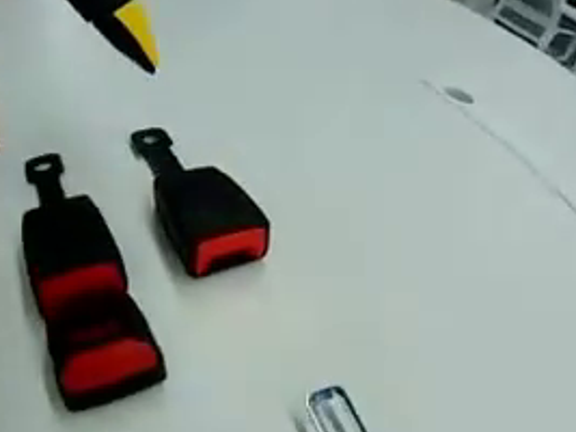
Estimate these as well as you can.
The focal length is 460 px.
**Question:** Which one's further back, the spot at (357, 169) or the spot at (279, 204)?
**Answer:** spot at (357, 169)

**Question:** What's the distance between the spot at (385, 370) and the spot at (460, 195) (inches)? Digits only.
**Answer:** 8.8

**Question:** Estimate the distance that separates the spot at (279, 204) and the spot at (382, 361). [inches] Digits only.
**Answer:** 5.4

